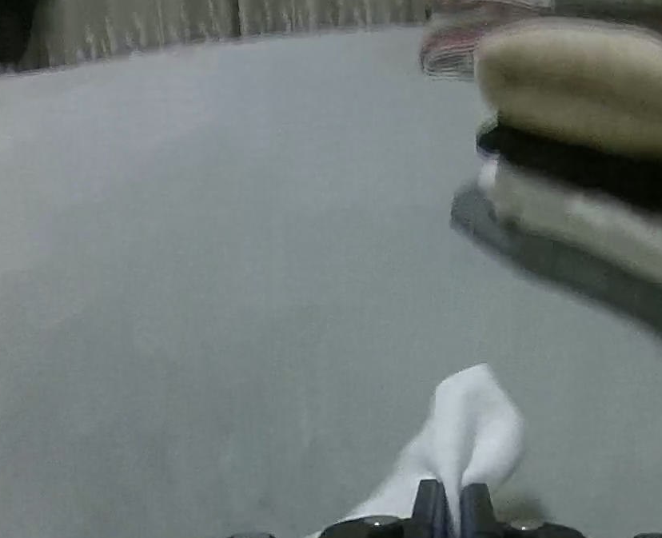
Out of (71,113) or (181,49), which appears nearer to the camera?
(71,113)

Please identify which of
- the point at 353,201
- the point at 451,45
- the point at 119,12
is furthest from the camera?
the point at 119,12

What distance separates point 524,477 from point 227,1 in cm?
245.3

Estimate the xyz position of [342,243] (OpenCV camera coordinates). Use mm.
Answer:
(7, -16, 374)

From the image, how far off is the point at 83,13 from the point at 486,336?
2.65 m

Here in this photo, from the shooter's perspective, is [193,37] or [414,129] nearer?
[414,129]

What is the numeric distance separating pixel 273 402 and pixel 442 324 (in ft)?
0.31

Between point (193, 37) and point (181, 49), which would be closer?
point (181, 49)

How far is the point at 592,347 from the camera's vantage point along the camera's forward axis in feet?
0.85

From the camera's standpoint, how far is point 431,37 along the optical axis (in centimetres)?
88.6

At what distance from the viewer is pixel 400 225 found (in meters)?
0.39

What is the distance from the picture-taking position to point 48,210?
1.629ft

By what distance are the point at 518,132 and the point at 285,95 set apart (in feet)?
1.65

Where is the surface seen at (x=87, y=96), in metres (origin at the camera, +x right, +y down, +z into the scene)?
(-0.451, -0.319, 0.986)

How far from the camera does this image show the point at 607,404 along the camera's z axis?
0.22 metres

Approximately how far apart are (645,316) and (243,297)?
0.22 metres

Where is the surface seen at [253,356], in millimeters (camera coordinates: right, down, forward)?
(-37, 41, 279)

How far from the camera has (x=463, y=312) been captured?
0.965ft

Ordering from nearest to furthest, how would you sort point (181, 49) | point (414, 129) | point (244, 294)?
point (244, 294) < point (414, 129) < point (181, 49)

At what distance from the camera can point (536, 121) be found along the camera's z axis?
308 mm

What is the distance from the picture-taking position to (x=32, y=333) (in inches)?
12.63

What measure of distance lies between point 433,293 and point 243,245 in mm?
135

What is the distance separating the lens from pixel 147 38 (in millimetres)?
2361
